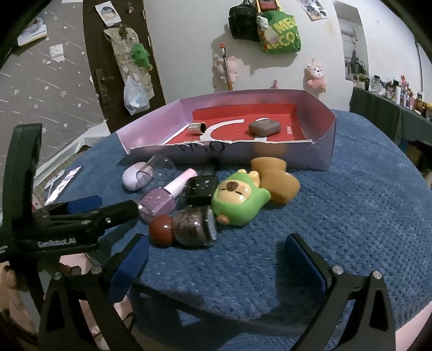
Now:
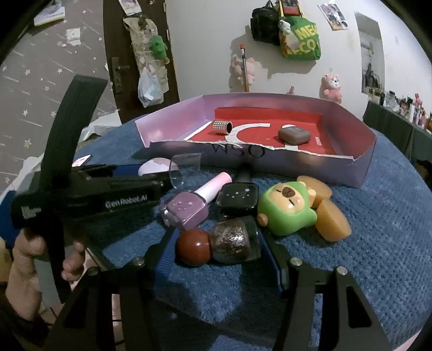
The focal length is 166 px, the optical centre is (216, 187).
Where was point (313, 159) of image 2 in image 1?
[273, 147]
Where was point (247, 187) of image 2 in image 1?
[207, 179]
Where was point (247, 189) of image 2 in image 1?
[207, 181]
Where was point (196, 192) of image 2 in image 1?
[164, 187]
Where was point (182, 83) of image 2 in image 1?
[167, 88]
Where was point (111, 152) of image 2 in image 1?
[101, 162]
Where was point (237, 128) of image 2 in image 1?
[212, 127]
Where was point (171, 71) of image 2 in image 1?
[155, 77]
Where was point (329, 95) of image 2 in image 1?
[313, 85]
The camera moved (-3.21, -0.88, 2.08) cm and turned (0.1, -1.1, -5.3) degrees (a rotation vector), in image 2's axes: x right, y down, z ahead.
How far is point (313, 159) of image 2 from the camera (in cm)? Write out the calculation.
Same point in image 1: (273, 147)
Lens distortion: too large to triangulate
Depth: about 14.3 cm
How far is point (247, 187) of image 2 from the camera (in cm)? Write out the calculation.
Same point in image 1: (207, 179)
Lens distortion: small
With the camera's turn undone = (207, 179) rotated by (-0.1, 1.1, 5.3) degrees = (211, 179)
Shift in x = 211 - 247 = -36 px
Pixels from centre = 211 - 216 = -5 px
Depth = (focal length * move right - pixels from centre * move ahead) / shift = (166 * (-3.21) - (-5) * 2.08) / (-36) = (-532.86 - (-10.4)) / (-36) = -522.46 / (-36) = 14.5 cm
